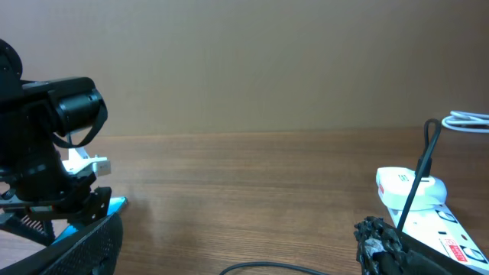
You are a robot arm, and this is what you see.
Right now, the red marking located at (455, 248) is 28.1 cm from the gripper tips.
